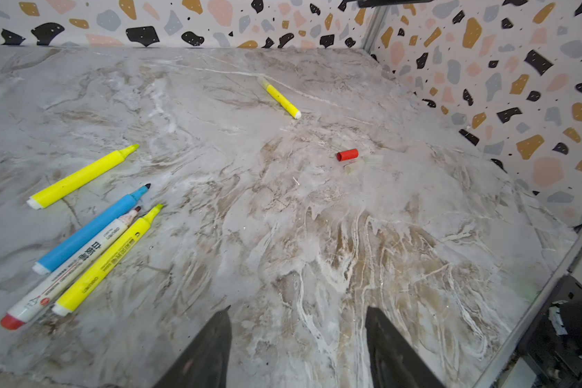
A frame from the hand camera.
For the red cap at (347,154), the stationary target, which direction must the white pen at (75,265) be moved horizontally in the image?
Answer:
Right.
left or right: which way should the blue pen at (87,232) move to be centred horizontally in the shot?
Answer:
Right.
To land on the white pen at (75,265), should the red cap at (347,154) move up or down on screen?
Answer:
Down.
